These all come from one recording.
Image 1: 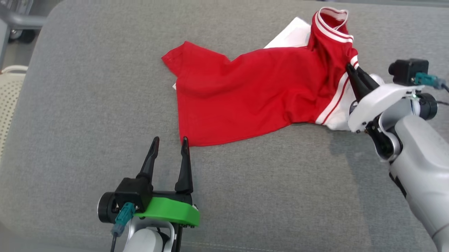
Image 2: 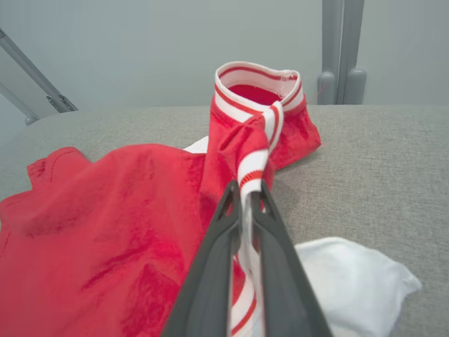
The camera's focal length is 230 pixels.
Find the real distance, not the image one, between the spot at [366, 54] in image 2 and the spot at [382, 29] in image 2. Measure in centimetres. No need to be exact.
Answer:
5 centimeters
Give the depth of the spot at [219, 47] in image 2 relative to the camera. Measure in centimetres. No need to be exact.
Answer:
54 centimeters
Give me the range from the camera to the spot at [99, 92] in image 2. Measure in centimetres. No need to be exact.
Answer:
80 centimeters
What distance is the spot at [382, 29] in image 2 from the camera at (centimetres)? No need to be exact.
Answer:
40 centimeters
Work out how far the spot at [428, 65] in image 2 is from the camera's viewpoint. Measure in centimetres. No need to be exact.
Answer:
41 centimeters
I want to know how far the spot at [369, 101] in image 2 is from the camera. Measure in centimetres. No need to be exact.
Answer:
52 centimeters
